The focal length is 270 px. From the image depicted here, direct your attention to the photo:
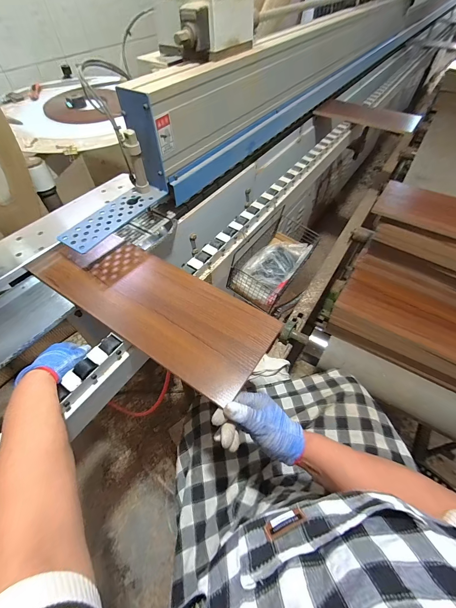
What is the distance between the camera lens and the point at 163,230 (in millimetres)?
682

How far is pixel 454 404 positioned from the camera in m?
0.603

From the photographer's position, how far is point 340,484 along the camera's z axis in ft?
1.156

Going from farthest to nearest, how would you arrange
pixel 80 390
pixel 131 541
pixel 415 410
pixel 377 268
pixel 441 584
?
pixel 131 541 → pixel 377 268 → pixel 415 410 → pixel 80 390 → pixel 441 584

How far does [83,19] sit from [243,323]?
94.49 inches

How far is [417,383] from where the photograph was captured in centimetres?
62.2

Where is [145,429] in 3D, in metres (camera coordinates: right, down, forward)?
(-0.376, 0.568, 1.219)

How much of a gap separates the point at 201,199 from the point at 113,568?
4.156 ft

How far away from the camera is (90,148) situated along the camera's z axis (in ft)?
3.066

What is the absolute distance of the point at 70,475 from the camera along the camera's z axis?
0.315 m

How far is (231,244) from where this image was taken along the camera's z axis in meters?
0.612

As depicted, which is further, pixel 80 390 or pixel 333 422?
pixel 333 422

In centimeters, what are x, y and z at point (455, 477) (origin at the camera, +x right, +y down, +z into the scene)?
(97.6, 74.3, 115.0)

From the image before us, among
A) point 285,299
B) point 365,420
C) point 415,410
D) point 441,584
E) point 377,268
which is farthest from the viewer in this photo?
point 285,299

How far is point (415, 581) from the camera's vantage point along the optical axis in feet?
0.639

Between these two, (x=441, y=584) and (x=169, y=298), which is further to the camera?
(x=169, y=298)

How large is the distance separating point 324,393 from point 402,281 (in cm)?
36.6

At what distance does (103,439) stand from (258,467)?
97.3cm

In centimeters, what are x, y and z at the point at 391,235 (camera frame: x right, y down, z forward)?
(42.2, -17.8, 69.5)

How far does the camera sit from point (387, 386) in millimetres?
646

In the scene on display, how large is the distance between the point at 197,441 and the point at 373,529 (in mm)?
368

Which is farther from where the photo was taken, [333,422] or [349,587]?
[333,422]

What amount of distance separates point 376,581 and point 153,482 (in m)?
1.109
